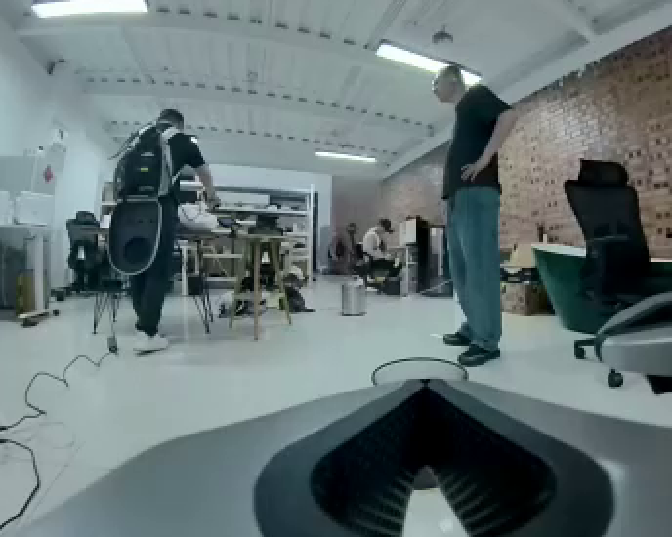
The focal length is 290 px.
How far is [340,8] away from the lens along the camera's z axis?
7.549 ft

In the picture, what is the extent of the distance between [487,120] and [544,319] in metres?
1.807

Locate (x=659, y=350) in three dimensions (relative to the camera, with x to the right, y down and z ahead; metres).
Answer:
(0.198, 0.061, 0.113)

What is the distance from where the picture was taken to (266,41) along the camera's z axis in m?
2.627

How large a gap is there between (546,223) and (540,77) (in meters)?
1.673

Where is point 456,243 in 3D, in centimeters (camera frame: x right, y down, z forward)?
(68.0, -14.3, 158.8)

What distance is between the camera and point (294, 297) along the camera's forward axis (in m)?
3.159

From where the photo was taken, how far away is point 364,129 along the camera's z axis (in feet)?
16.625

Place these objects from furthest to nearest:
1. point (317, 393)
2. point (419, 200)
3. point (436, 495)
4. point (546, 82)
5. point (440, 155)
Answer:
point (419, 200), point (440, 155), point (546, 82), point (317, 393), point (436, 495)

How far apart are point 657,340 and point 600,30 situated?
136.45 inches

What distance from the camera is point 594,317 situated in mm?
1488

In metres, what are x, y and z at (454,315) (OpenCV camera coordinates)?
(1.078, 0.459, 2.592)

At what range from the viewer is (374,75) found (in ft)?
10.997

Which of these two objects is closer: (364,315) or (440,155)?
(364,315)

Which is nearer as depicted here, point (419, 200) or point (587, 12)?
point (587, 12)

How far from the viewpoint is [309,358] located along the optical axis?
66.39 inches

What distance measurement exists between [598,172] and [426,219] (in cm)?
361.4

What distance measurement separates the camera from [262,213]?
17.459ft

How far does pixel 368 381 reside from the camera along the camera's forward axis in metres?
1.297

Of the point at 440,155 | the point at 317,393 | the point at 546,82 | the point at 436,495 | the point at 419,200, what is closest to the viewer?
the point at 436,495

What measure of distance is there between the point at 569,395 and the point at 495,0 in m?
3.115

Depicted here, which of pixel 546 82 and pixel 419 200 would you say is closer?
pixel 546 82

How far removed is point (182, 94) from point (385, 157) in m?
3.899
